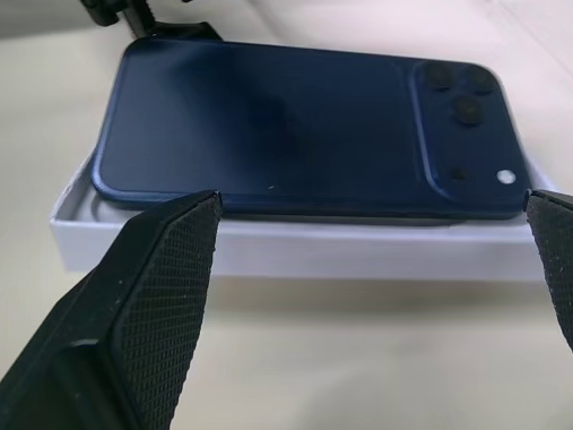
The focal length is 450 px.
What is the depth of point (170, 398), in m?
0.071
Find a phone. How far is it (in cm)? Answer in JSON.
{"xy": [449, 164], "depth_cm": 14.9}
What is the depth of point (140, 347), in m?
0.062
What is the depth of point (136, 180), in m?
0.127
